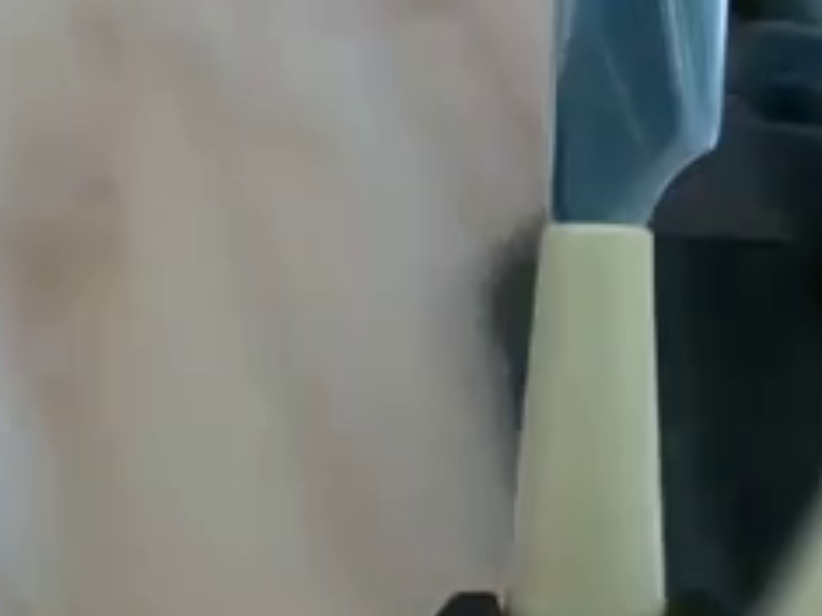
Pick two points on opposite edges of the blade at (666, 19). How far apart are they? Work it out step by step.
Real size ≈ 1.5 cm
Endpoints: (558, 16), (726, 21)
Apparent size = √((726 − 558)² + (21 − 16)²) = 168 px
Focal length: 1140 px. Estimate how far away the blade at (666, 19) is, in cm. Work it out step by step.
Distance = focal length × real size / apparent size = 1140 × 1.5 / 168 = 10.2 cm
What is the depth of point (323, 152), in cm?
24.5
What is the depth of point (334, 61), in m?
0.252
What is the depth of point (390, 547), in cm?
23.2
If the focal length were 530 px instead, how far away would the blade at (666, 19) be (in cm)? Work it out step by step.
Distance = focal length × real size / apparent size = 530 × 1.5 / 168 = 4.7 cm
